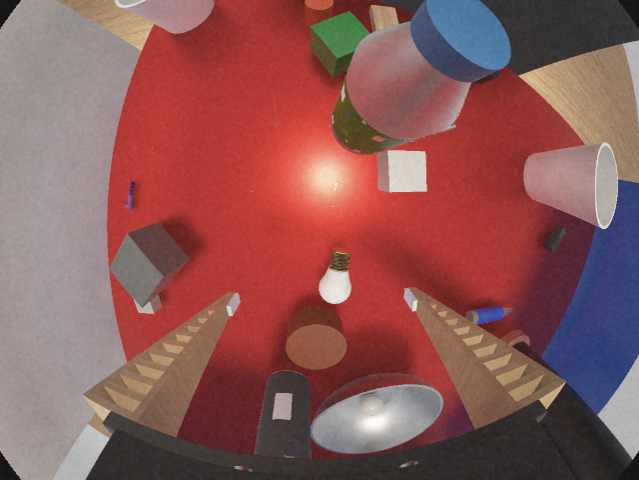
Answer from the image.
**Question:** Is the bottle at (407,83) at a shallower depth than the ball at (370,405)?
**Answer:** yes

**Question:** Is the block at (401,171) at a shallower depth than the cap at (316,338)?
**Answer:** yes

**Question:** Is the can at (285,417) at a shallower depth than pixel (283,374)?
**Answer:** yes

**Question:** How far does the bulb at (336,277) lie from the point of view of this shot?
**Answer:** 0.196 metres

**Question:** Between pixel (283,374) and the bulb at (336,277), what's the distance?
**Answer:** 0.141 metres

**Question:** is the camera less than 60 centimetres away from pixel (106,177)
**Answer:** yes

